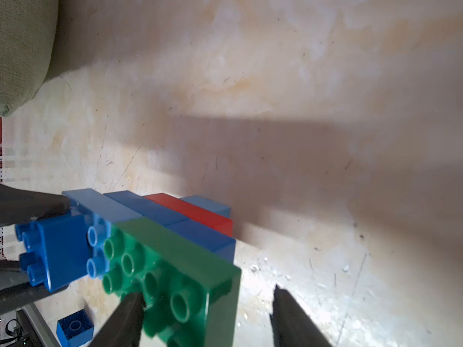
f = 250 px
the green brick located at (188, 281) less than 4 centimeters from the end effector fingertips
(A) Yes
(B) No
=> A
